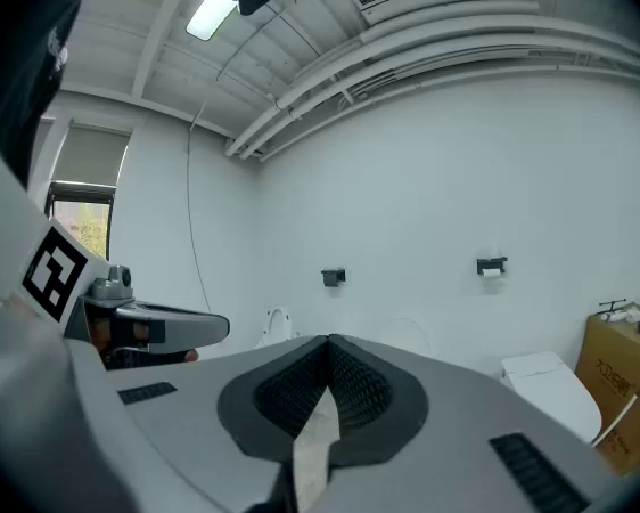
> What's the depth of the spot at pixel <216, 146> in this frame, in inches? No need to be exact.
68 in
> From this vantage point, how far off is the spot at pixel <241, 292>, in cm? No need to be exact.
192 cm
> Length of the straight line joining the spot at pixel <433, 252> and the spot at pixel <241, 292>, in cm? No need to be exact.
194 cm
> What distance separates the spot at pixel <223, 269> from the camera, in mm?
1773 mm
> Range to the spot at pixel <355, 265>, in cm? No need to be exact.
134 cm
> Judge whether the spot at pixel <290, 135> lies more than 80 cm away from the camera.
yes
